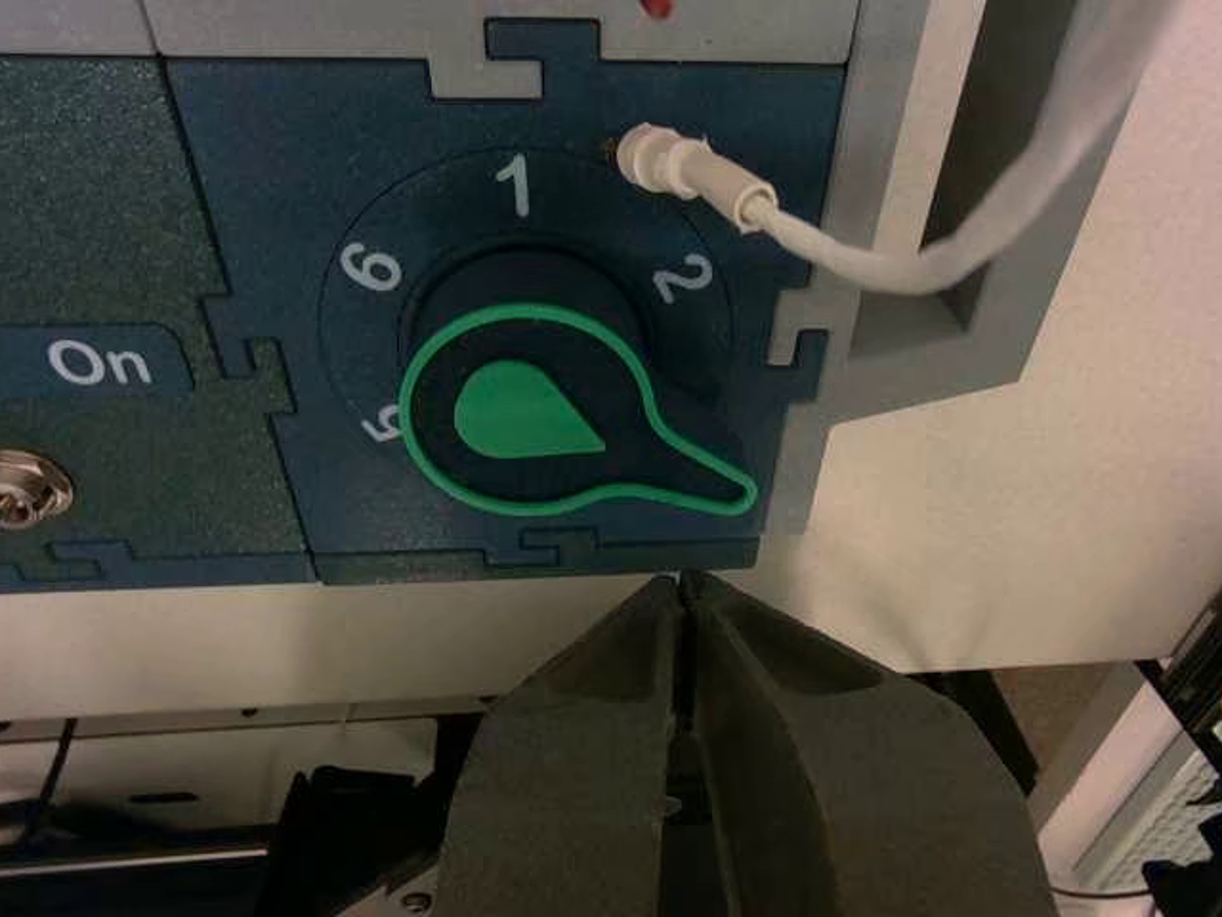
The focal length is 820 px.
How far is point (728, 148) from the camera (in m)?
0.127
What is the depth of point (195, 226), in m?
0.128
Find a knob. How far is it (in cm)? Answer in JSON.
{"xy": [524, 409], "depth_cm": 13.0}
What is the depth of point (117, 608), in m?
0.304
